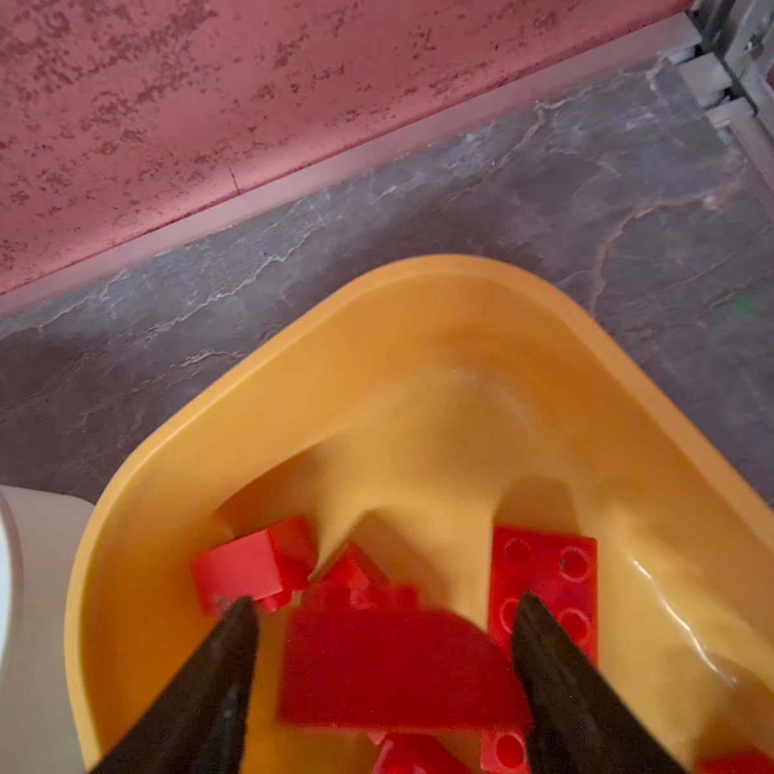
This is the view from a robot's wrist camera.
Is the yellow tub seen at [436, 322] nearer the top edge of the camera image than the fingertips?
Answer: Yes.
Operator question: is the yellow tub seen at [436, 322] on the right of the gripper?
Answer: Yes.
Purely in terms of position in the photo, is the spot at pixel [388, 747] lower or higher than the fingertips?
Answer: Lower.
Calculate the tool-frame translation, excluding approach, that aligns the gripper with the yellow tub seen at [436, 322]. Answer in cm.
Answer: 2.1 centimeters right, 3.7 centimeters up.
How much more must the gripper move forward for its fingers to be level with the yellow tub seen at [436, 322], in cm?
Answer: 7.5 centimeters.
